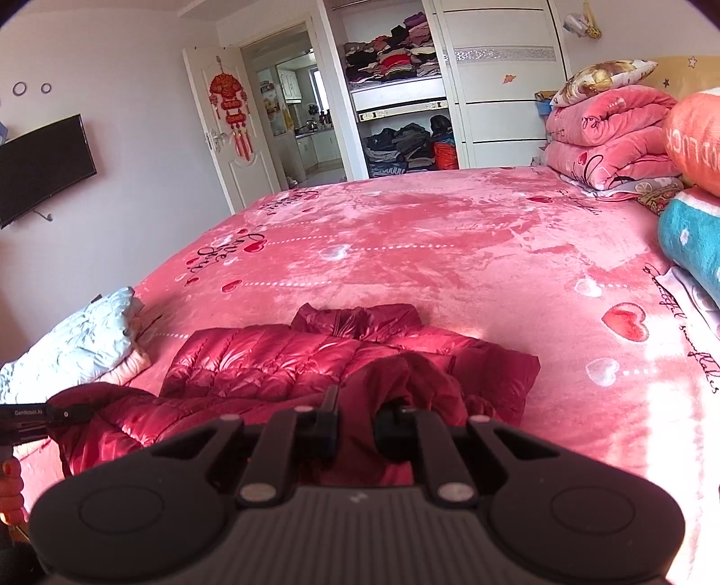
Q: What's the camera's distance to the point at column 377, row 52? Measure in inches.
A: 75.2 in
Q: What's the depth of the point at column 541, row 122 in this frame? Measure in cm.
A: 175.9 cm
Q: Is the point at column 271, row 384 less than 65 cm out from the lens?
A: Yep
